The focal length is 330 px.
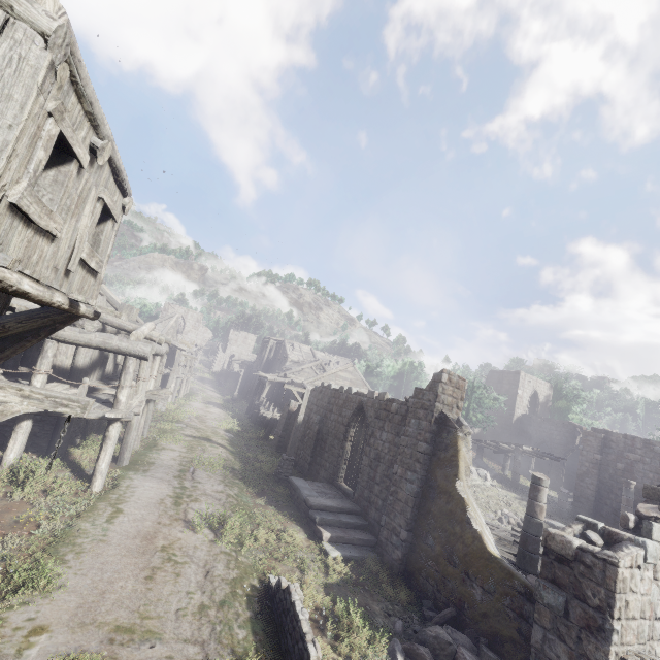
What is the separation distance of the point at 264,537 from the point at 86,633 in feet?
17.7

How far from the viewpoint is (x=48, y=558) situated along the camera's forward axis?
7.25 meters

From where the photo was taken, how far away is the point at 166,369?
34969 mm

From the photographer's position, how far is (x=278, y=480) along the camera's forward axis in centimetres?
1645

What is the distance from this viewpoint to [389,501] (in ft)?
39.3

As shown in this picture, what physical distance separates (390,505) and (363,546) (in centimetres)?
182

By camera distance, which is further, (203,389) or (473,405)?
(203,389)

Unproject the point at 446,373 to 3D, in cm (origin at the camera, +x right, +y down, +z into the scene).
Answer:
(416, 157, 1184)

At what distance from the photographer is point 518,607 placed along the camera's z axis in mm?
7598

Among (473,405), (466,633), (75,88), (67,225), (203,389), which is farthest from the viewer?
(203,389)

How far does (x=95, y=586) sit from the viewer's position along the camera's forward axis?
22.1 feet

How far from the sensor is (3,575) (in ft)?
21.4

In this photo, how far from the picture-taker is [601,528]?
24.1 feet

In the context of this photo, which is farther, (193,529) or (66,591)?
(193,529)

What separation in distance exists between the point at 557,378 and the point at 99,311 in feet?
156

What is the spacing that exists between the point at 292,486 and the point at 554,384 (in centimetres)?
3952

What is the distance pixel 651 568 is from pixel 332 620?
666cm

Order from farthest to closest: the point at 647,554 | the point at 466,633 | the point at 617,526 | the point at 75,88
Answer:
the point at 617,526 > the point at 466,633 > the point at 647,554 > the point at 75,88

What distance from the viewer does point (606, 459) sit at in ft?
75.5

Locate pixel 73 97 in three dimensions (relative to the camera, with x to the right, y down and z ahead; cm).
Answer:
(-353, -320, 455)

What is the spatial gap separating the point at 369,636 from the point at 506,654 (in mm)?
3076

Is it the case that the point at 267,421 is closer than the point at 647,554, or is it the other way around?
the point at 647,554

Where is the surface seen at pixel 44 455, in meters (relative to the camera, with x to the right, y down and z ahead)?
(-10.44, 4.59, 12.09)
